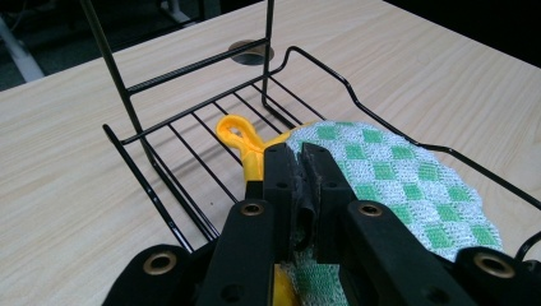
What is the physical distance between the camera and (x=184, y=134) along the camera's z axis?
0.220 m

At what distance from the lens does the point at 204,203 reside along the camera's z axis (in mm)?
184

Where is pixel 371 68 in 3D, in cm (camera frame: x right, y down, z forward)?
(10.8, -9.1, 29.5)

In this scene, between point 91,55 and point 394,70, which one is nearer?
point 394,70

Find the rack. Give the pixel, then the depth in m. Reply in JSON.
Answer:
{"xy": [190, 68], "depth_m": 0.169}

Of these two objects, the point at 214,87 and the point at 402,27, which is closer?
the point at 214,87

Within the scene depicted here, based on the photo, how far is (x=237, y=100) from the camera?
0.814 feet

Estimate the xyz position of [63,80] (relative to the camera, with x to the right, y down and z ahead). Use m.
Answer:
(-0.189, -0.066, 0.250)

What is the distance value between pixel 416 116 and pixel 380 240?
226 mm

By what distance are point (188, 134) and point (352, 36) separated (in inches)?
9.36

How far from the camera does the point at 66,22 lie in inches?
59.60

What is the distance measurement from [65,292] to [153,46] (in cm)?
23.9

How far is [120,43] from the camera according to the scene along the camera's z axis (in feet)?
4.531

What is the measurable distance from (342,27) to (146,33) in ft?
4.652

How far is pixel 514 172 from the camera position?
219 millimetres

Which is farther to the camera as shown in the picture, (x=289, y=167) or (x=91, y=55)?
(x=91, y=55)

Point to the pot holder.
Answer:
(396, 177)

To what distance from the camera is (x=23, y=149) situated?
20.0 cm

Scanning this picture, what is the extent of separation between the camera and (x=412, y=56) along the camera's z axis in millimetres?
316
